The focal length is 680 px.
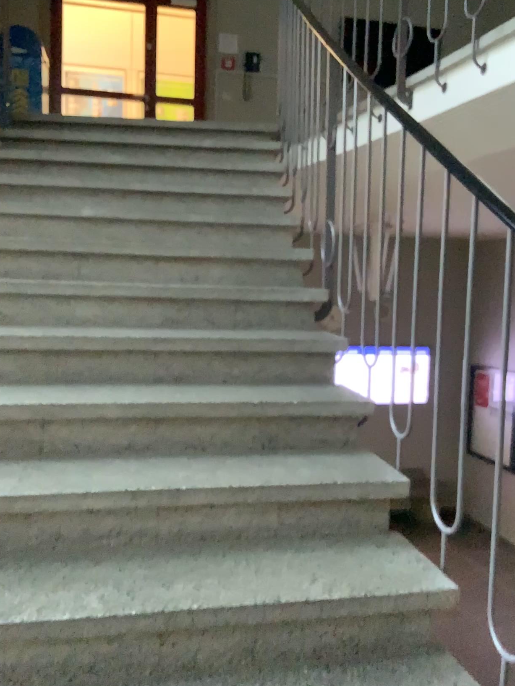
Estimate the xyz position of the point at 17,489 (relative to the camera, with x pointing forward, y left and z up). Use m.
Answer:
(1.64, 0.58, -0.35)

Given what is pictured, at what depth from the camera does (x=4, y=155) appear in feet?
12.1

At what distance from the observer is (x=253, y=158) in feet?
12.6

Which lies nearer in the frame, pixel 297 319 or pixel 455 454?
pixel 455 454

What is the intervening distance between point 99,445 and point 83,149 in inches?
95.9

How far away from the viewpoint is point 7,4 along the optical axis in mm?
4182

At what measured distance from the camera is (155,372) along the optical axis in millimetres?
2206

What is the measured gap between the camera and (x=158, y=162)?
377cm

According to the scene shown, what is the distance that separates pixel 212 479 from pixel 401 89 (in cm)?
224

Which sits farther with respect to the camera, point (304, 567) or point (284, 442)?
point (284, 442)

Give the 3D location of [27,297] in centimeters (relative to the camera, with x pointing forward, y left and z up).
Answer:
(249, 84, 17)

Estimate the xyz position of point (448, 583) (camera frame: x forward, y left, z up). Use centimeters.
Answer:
(153, -44, -55)

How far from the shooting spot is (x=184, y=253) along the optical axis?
9.58 feet

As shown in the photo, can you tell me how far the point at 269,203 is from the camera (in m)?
3.42

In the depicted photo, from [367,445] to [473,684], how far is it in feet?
2.47

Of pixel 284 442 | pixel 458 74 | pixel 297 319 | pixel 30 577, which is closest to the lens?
pixel 30 577

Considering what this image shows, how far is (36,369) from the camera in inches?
84.9

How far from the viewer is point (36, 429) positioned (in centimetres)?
187

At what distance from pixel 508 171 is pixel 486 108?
86cm

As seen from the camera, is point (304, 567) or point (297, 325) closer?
point (304, 567)

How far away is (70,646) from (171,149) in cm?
309

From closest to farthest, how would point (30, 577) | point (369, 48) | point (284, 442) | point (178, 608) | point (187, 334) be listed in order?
point (178, 608)
point (30, 577)
point (284, 442)
point (187, 334)
point (369, 48)

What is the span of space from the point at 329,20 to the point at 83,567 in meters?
3.44
